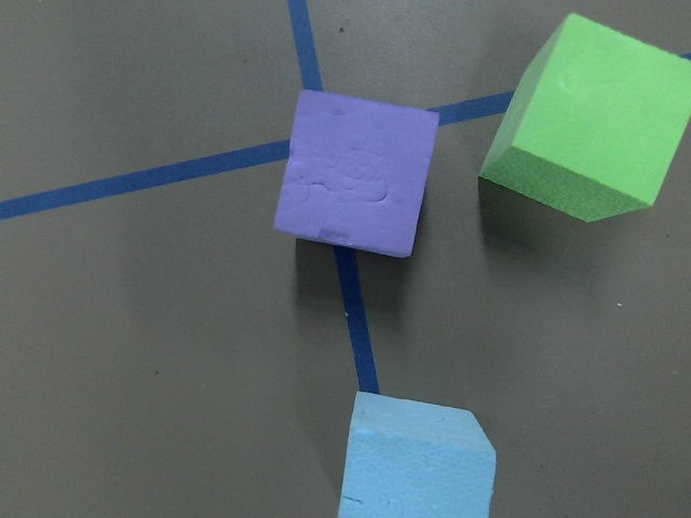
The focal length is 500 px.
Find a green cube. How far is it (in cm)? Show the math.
Pixel: (588, 135)
Endpoints: (558, 208), (630, 37)
Apparent size = sqrt((630 - 558)^2 + (208 - 37)^2) = 186 px
Physical size: about 7.8 cm
Depth = focal length * physical size / apparent size = 500 * 7.8 / 186 = 21.0 cm
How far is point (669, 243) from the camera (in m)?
0.25
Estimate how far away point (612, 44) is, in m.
0.20
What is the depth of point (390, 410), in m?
0.23
